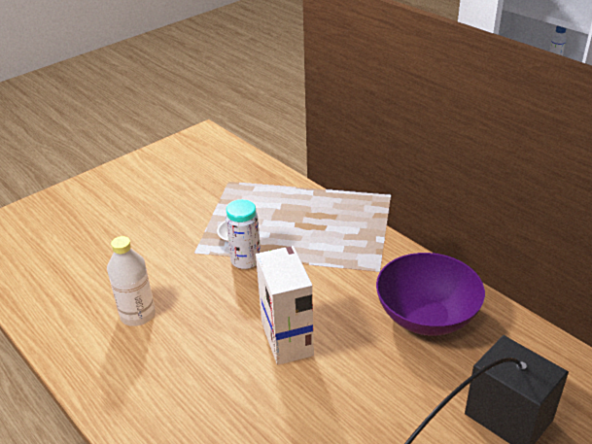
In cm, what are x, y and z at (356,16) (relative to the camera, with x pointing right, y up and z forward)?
(15.2, 52.0, 174.0)

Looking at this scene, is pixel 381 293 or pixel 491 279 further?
pixel 491 279

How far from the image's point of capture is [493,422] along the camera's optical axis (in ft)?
3.330

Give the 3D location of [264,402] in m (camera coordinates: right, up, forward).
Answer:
(-0.049, -0.284, 1.087)

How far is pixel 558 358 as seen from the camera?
3.733 feet

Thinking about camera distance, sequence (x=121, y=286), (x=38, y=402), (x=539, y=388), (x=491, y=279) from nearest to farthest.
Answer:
(x=539, y=388) → (x=121, y=286) → (x=491, y=279) → (x=38, y=402)

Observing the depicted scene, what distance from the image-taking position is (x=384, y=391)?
3.600 ft

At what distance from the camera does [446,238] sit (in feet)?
6.041

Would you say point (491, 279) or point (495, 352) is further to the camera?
point (491, 279)

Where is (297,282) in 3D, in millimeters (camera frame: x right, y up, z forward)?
(3, -93, 1067)

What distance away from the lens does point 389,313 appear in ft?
3.790

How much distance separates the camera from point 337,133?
200.2 centimetres

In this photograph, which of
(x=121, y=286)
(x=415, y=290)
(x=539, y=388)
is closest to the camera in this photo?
(x=539, y=388)

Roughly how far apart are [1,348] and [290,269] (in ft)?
4.595

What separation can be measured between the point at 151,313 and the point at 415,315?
470 millimetres

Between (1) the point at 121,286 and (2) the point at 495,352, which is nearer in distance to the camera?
(2) the point at 495,352

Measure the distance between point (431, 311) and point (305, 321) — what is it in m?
0.257

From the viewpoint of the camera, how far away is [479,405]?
1020 mm

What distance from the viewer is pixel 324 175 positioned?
214.4 centimetres

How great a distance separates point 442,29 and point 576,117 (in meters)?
0.362

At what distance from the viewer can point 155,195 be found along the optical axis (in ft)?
5.074

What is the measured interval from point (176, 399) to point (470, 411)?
0.457 meters

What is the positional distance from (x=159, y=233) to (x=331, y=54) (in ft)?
2.465
